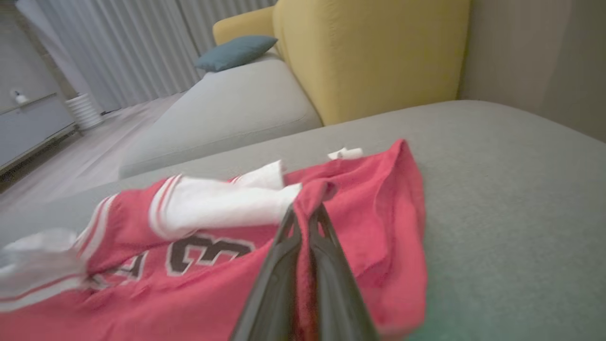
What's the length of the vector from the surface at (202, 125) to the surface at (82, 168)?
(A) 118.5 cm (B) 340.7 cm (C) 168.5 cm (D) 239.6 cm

(C)

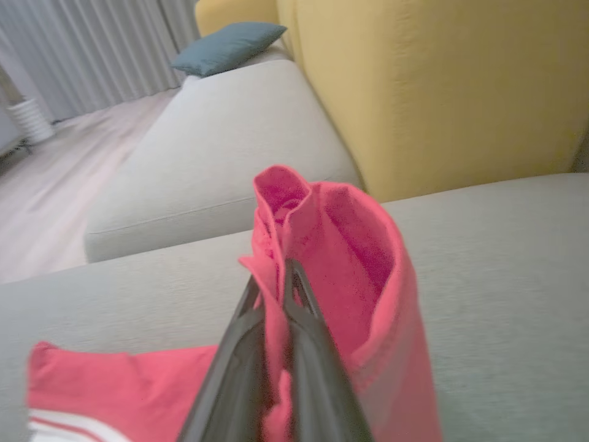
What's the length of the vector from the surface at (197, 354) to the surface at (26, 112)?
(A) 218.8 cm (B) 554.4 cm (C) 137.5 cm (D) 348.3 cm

(D)

